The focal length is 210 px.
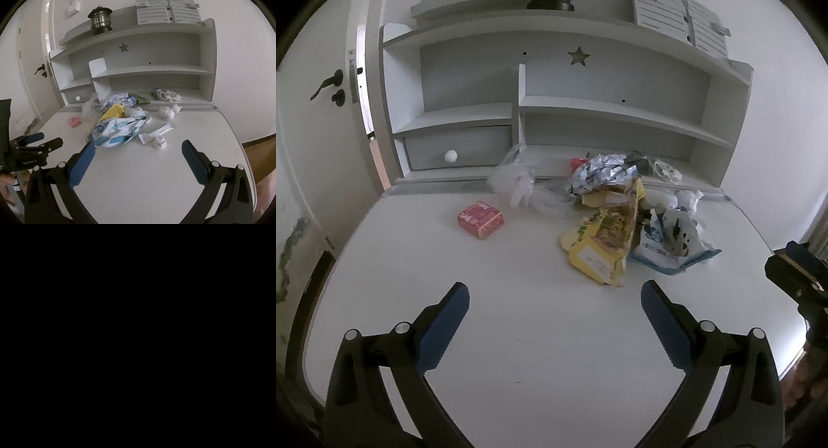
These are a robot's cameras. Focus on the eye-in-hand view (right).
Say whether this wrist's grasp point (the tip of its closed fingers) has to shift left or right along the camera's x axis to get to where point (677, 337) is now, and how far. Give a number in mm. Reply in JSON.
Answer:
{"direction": "right", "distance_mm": 50}

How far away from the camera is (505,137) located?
36.1cm

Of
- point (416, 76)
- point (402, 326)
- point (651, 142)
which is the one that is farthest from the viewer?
point (651, 142)

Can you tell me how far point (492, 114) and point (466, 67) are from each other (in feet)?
0.621

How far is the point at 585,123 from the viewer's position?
482 mm

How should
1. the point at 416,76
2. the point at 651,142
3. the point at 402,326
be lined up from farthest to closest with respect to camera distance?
the point at 651,142 > the point at 416,76 > the point at 402,326

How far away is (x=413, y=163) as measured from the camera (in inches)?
14.93

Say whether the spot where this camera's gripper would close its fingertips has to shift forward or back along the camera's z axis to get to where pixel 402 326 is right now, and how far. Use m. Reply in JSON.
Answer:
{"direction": "back", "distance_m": 0.070}

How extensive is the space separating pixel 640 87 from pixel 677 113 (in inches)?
5.38

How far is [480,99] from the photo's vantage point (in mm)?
419

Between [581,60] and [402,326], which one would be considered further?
[581,60]

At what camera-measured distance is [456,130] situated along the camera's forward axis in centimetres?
34.0

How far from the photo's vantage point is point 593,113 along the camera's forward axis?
1.079 ft

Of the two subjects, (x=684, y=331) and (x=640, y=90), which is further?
(x=640, y=90)

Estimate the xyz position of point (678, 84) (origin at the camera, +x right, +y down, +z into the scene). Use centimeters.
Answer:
(33.5, -37.7, 39.9)

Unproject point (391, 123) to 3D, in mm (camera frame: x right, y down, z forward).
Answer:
(-325, -208, 306)

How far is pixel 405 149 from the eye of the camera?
35.5 cm

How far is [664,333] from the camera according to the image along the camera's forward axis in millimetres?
75

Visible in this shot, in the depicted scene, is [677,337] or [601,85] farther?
[601,85]

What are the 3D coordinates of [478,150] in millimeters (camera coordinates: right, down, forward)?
(-142, -146, 378)

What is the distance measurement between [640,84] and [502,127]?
0.360 m

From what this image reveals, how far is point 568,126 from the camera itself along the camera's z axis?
0.487m

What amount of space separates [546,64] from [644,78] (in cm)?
24.2

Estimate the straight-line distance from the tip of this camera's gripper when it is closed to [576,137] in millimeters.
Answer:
461

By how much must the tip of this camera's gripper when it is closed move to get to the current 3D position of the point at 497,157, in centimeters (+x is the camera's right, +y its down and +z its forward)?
(-10.5, -16.8, 26.1)

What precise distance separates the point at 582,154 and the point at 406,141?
402mm

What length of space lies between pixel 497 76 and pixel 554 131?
19.9 cm
